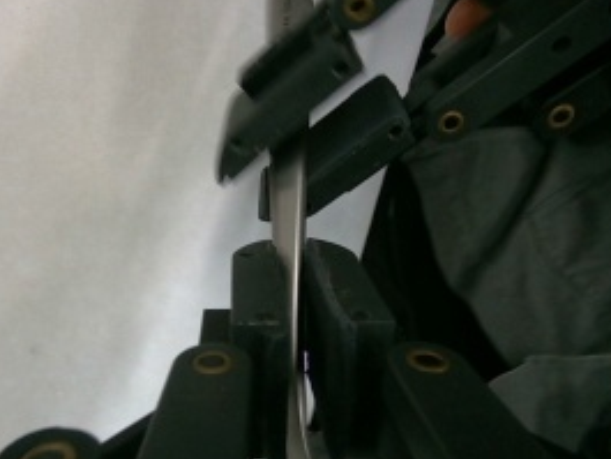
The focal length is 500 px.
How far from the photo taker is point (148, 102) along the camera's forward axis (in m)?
0.159

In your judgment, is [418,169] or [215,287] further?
[418,169]

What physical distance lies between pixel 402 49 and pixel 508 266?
0.138 m

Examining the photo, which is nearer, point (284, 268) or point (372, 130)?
point (284, 268)

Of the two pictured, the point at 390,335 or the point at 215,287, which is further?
the point at 215,287

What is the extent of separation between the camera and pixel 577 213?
309 millimetres

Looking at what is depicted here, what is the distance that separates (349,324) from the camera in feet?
0.230

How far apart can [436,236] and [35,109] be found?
0.203 metres

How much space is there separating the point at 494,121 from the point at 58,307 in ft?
0.417

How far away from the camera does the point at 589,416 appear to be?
0.238 meters

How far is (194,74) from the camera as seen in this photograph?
0.167 m

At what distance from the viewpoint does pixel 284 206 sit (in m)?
0.100

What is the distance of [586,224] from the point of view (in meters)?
0.309

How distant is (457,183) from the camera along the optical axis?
0.288 metres

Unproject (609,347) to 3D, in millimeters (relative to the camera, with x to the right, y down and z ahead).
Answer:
(159, 62, 280)

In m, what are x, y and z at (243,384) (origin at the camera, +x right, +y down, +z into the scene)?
(-0.008, 0.019, 0.061)

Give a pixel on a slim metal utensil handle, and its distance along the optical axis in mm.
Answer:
(289, 217), 98 mm

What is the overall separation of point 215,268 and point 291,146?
63 millimetres
